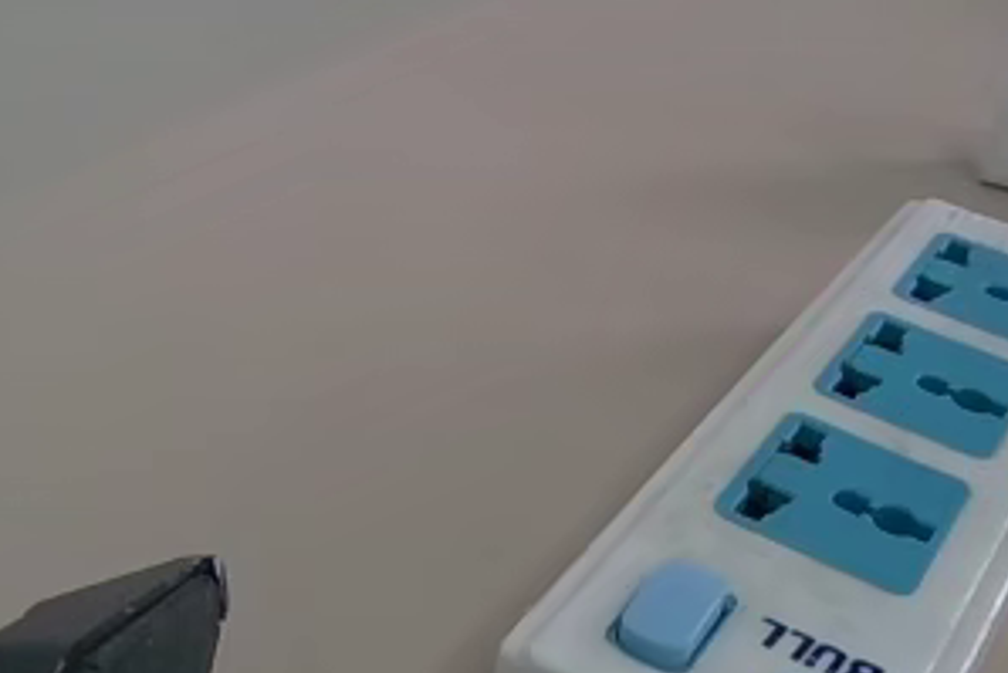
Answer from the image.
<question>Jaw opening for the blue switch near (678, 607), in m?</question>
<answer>0.012 m</answer>
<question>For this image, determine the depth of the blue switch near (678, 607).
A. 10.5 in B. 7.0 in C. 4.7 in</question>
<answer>B</answer>
